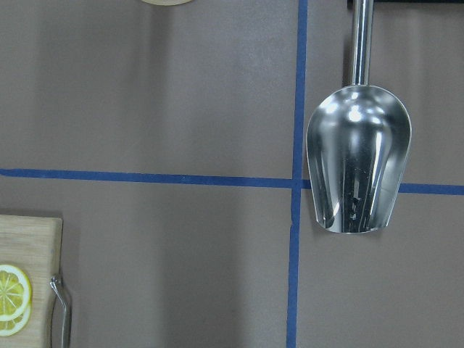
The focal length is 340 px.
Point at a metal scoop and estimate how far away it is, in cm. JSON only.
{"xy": [358, 138], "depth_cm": 31.8}
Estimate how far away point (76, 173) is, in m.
0.38
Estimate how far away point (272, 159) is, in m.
0.36
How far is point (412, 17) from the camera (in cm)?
36.0
